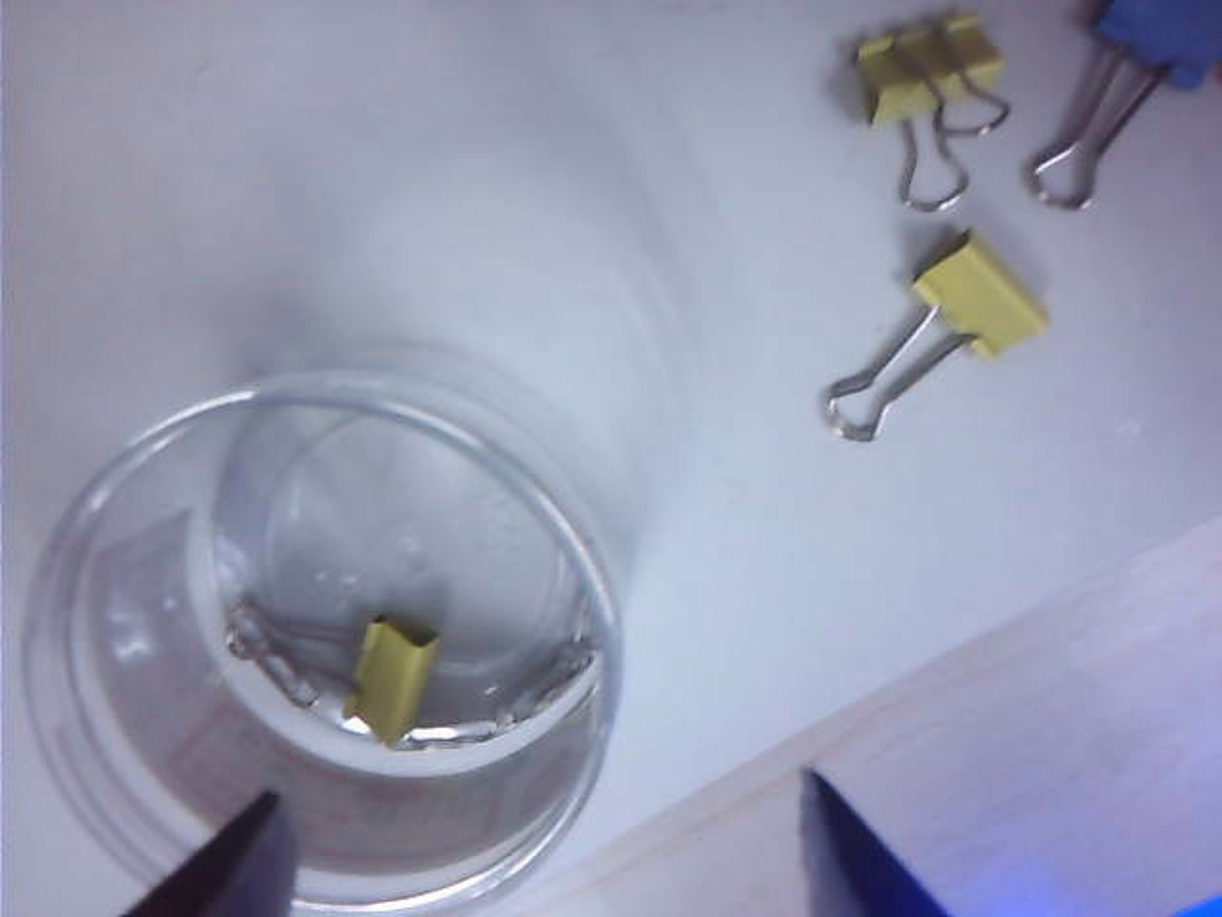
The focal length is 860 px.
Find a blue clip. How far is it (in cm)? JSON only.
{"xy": [1165, 33], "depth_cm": 17.5}
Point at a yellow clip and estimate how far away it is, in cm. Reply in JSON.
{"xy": [396, 654], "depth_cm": 20.2}
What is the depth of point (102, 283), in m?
0.194
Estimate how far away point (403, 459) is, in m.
0.202
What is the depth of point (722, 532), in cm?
20.6
